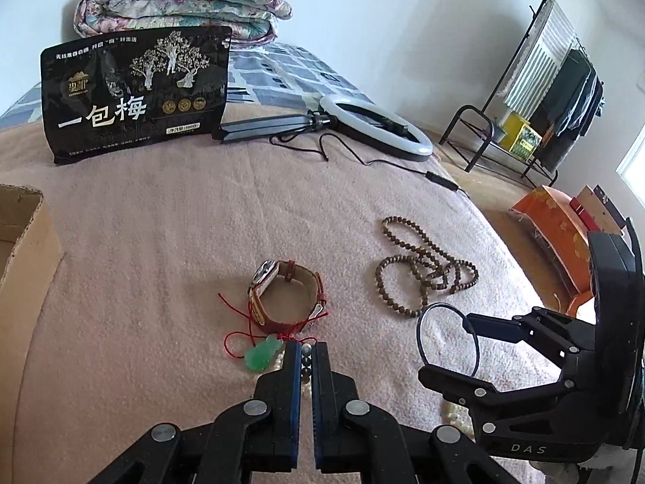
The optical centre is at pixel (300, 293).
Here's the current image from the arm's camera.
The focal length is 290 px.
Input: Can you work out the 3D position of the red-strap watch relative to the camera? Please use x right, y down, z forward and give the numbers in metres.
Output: [-0.024, -0.005, 0.222]
